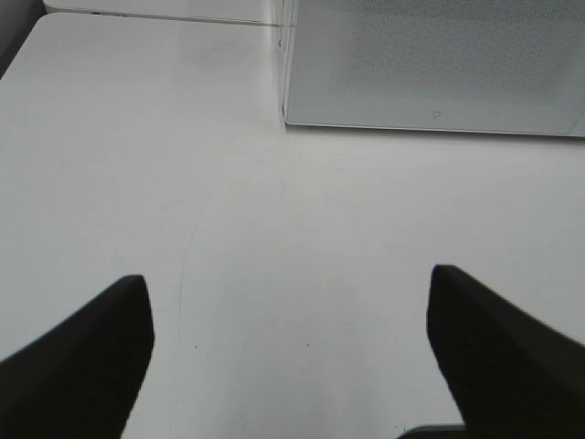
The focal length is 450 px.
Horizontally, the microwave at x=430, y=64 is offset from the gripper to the right.
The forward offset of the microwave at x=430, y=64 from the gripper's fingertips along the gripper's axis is 38 cm.
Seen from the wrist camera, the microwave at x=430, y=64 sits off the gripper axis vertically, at 4 cm up.
